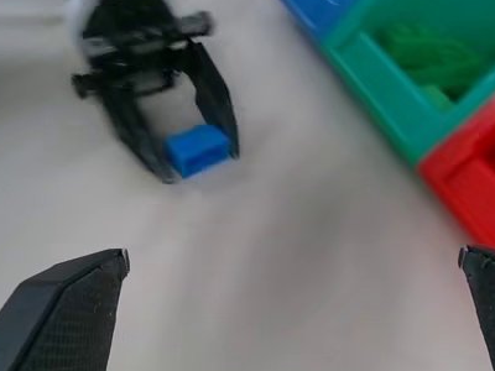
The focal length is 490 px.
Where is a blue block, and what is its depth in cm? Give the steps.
Location: (197, 149)
Endpoints: (170, 159), (226, 137)
Size in the image = √((226 - 170)² + (159 - 137)²) = 60 px
Physical size ≈ 3.3 cm
Depth = focal length × physical size / size in the image = 490 × 3.3 / 60 = 26.9 cm
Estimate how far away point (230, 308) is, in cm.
22.5
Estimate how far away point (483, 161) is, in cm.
23.2
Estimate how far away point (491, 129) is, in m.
0.229
